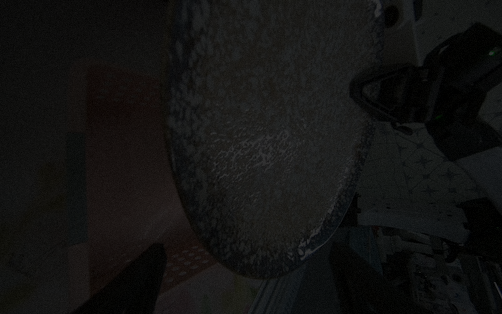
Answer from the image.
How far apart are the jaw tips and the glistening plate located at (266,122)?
79 mm.

